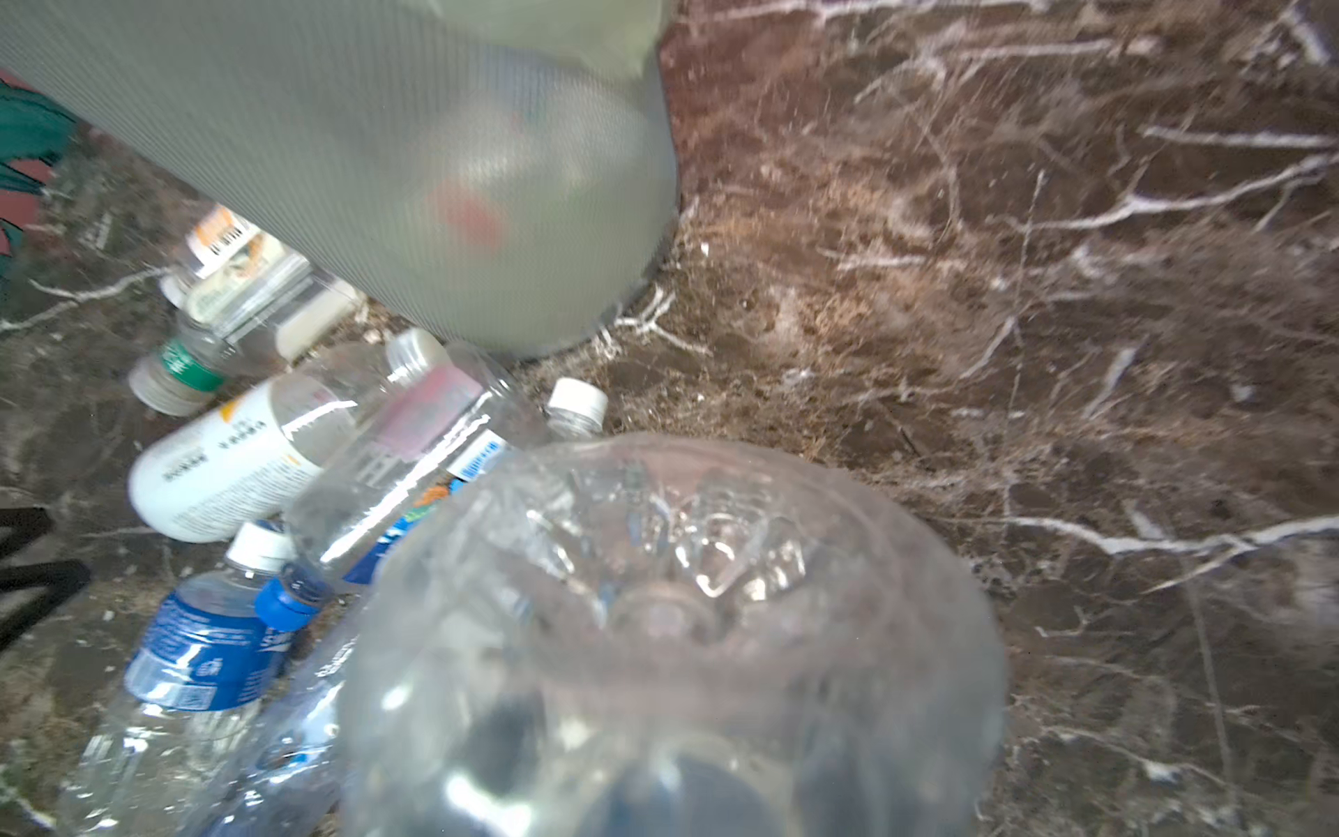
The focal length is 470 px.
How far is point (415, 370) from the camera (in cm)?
28.1
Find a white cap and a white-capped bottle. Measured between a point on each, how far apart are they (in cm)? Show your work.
White cap: at (583, 399), depth ≈ 25.0 cm
White-capped bottle: at (220, 475), depth ≈ 26.9 cm
Difference in the image plane ≈ 21.5 cm
Depth difference = 26.9 − 25.0 = 1.9 cm
Distance = √(difference in the image plane² + depth difference²) = √(21.5² + 1.9²) = 21.6 cm
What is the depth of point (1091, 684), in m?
0.21
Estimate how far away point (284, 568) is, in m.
0.27
